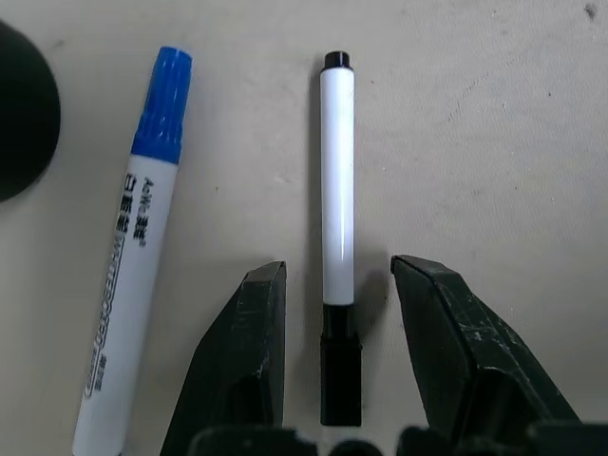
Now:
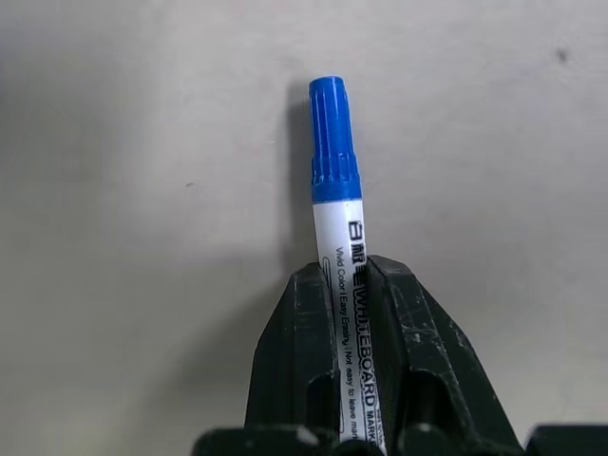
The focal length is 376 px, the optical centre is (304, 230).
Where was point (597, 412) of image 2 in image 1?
out of view
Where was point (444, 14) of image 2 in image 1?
[442, 30]
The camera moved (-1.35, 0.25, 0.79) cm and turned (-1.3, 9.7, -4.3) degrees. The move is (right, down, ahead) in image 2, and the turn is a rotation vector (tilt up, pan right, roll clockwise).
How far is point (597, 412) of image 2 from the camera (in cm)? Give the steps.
Match in image 1: out of view, so can't triangulate
Estimated depth ≈ 12.1 cm
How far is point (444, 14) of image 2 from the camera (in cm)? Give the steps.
Match in image 1: (442, 30)
Lens distortion: small
Without the rotation = (442, 30) rotated by (1.3, -9.7, 4.3) degrees = (389, 37)
Disparity in x = 389 - 444 = -55 px
Pixels from centre = 389 - 304 = 85 px
Depth = (focal length * move right - pixels from centre * move ahead) / disparity = (376 * (-1.35) - 85 * 0.79) / (-55) = (-507.6 - 67.15) / (-55) = -574.75 / (-55) = 10.4 cm
